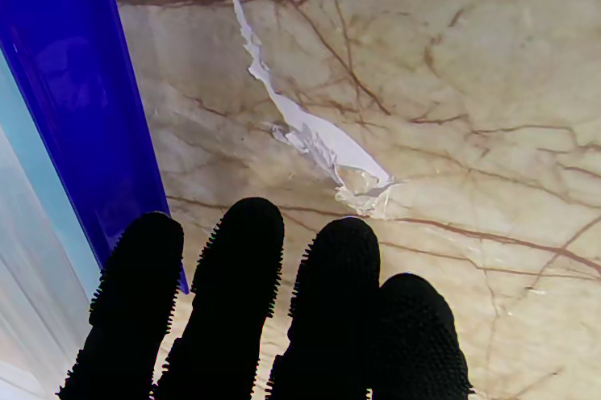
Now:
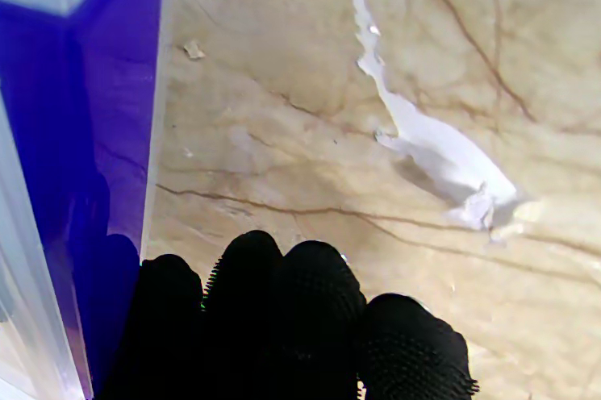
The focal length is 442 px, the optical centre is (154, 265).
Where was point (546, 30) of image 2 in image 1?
[380, 37]
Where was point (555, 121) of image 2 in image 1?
[404, 113]
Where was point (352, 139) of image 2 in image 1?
[255, 136]
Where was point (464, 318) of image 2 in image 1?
hidden
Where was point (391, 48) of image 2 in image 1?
[272, 56]
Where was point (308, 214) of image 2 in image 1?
hidden
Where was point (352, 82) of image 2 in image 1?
[247, 86]
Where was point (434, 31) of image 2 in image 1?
[300, 40]
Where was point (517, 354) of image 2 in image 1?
hidden
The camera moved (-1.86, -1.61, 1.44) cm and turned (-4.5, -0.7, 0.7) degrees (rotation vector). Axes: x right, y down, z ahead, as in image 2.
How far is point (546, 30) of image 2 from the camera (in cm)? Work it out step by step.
Match in image 1: (380, 37)
Lens distortion: too large to triangulate
Depth ≈ 7.5 cm
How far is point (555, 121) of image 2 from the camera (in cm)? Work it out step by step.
Match in image 1: (404, 113)
Lens distortion: too large to triangulate
Depth ≈ 8.4 cm
